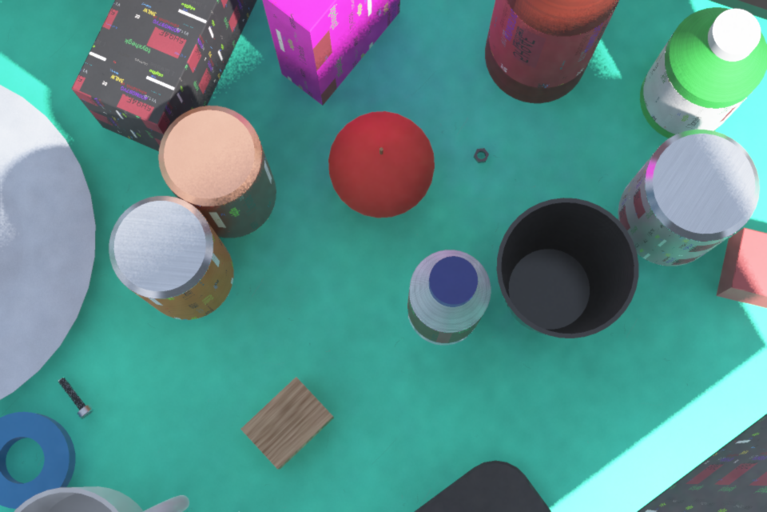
The can at [219, 170] and the cup at [567, 268] are 11 in apart.
In camera coordinates, the cup at [567, 268] has a depth of 37 in.
The point at [502, 146] lies at a distance from the bolt at [76, 399] of about 14 in.
Taking depth into account, the bottle at [704, 71] and the point at [111, 226] are 17 in apart.
